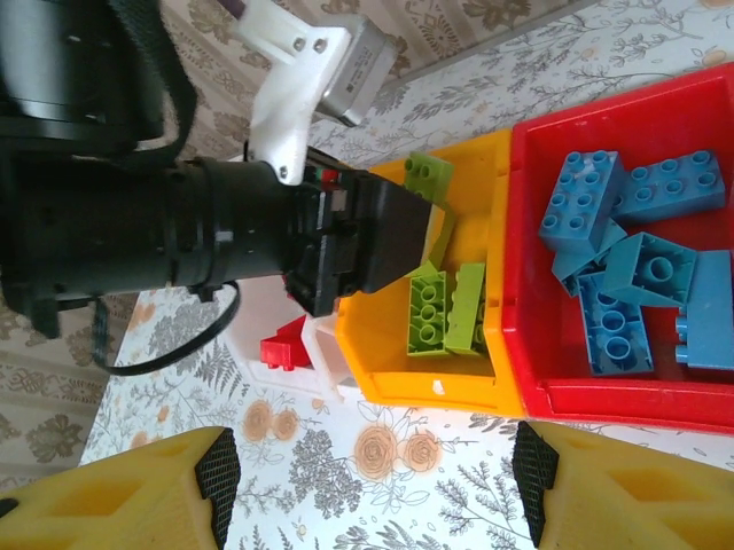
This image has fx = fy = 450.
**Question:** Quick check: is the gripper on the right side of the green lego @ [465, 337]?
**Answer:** no

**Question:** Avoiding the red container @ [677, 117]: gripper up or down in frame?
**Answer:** down

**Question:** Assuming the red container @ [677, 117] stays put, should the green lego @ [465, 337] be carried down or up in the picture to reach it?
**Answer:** up

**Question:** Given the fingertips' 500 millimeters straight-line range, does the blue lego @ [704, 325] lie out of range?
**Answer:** no

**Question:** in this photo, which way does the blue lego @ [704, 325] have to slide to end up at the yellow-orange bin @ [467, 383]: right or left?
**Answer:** left

